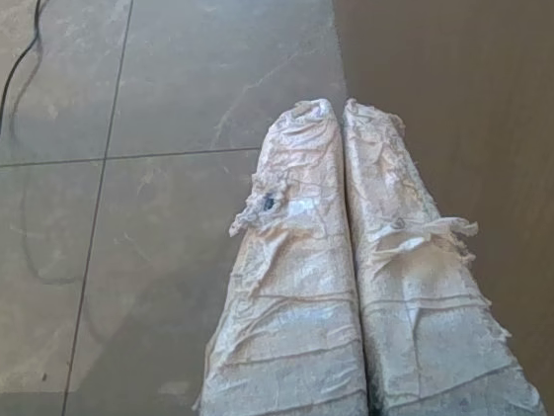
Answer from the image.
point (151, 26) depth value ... 1.21 m
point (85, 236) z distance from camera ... 0.93 m
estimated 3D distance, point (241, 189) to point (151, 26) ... 0.45 m
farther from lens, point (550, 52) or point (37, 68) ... Point (37, 68)
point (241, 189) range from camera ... 0.96 m
